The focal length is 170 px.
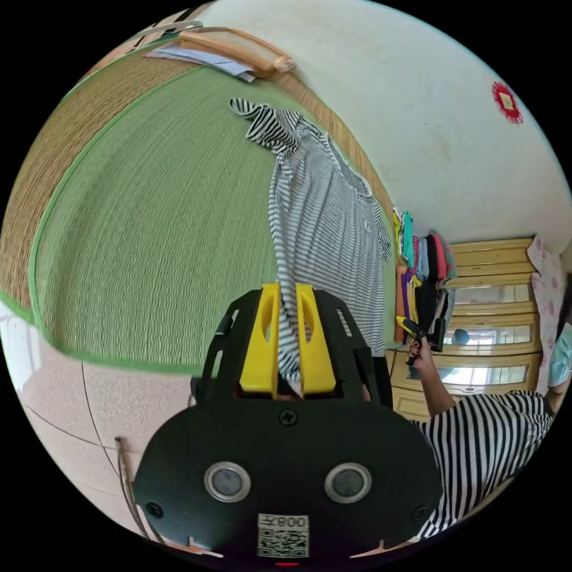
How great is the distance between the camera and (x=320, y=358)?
0.239 feet

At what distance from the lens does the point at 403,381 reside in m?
1.250

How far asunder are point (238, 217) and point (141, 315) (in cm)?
16.9

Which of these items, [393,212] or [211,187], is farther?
[393,212]

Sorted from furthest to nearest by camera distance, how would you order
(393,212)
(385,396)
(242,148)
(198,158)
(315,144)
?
(393,212)
(385,396)
(315,144)
(242,148)
(198,158)

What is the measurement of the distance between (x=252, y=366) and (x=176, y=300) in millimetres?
135

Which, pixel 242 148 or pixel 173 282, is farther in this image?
pixel 242 148

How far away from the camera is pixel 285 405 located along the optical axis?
50 mm

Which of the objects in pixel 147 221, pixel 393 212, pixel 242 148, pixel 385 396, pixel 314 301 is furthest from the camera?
pixel 393 212

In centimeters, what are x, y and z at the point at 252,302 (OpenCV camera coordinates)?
(-2.3, 0.7, 10.2)

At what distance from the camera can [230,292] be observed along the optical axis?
0.649 feet

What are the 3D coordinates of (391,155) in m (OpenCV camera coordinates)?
(0.551, -0.729, 0.618)

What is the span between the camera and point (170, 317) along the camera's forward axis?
147 mm

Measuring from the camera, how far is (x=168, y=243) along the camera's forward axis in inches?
5.84

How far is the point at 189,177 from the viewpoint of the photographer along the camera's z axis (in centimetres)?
16.0

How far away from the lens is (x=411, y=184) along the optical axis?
29.70 inches

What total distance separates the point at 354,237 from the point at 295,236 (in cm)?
25.3

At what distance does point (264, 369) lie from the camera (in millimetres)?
68

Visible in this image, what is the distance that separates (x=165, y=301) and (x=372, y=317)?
0.549m

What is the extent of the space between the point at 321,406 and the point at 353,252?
0.447m

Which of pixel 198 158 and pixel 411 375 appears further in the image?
pixel 411 375

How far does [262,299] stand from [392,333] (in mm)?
875

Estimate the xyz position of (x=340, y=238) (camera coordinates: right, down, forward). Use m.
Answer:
(0.127, -0.132, 0.391)
